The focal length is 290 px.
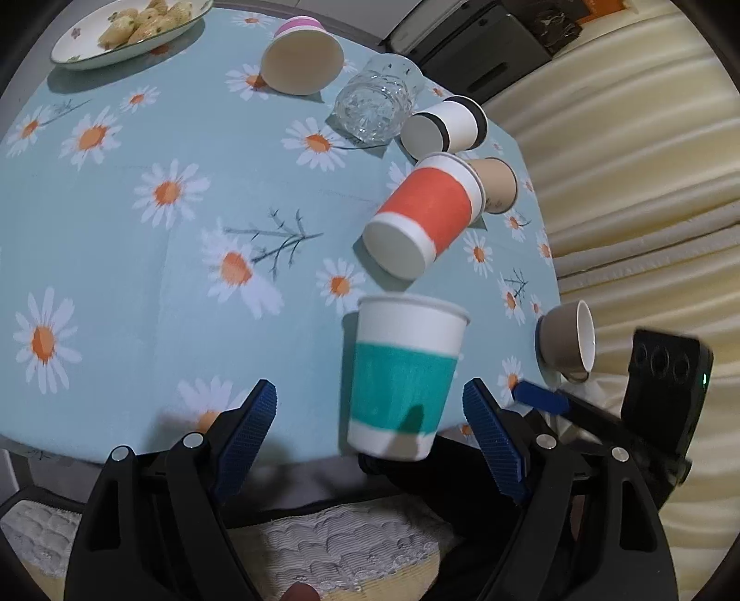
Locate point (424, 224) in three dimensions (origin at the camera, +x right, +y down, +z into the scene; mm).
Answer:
(35, -56, 183)

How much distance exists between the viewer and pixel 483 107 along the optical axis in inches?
36.70

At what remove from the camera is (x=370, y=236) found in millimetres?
205

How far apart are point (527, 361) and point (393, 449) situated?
26.4cm

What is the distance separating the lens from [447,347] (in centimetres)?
15.5

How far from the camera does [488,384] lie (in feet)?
0.91

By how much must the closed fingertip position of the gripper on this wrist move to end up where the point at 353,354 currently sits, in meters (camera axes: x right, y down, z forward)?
(-0.013, -0.003, 0.070)

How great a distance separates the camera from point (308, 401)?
6.97 inches

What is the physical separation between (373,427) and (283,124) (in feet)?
0.80

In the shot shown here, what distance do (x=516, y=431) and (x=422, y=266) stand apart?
135 mm

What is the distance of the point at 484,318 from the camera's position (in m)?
0.29

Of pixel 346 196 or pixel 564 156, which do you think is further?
pixel 564 156

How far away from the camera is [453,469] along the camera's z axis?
40.8 cm

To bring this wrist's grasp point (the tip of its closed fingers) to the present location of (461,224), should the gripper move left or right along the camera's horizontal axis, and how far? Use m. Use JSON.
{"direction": "right", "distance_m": 0.070}

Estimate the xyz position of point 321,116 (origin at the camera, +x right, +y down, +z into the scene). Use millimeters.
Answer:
(-48, -183, 224)

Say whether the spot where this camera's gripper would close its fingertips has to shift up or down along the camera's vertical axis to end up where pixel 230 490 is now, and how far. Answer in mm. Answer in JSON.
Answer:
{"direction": "down", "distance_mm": 19}

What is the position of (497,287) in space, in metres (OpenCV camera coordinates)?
(0.149, -0.026, 0.316)

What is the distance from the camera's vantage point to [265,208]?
183 millimetres

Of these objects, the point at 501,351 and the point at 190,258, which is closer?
the point at 190,258

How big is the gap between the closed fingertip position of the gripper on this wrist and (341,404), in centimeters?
6.9

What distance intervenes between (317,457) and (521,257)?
36.3 centimetres

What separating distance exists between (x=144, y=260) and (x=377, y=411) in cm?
16.8

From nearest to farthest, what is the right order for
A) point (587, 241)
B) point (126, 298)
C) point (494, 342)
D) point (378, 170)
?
point (126, 298) < point (378, 170) < point (494, 342) < point (587, 241)

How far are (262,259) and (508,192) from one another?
0.847 feet

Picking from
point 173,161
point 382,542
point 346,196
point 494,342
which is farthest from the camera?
point 382,542

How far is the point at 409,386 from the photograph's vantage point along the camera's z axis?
0.15 m

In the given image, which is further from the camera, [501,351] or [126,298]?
[501,351]
